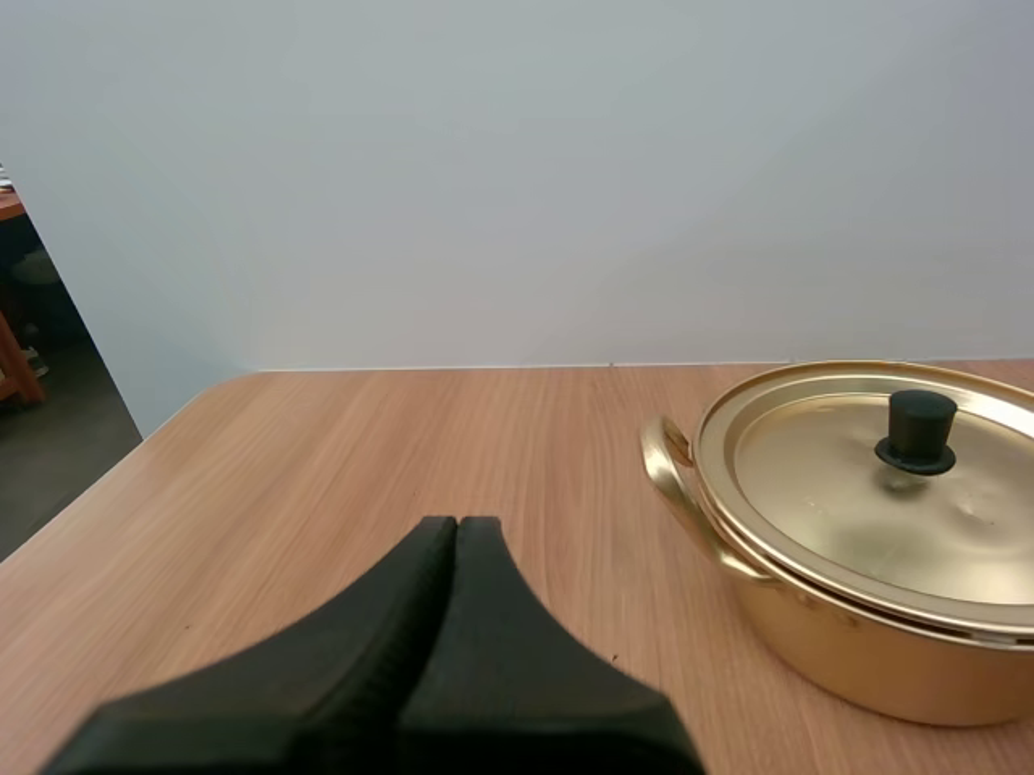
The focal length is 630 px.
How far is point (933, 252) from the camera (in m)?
0.43
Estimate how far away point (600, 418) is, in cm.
43.5
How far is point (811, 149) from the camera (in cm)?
41.1
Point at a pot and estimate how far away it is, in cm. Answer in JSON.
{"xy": [857, 493], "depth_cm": 23.6}
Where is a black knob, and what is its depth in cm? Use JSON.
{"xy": [916, 448], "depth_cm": 23.8}
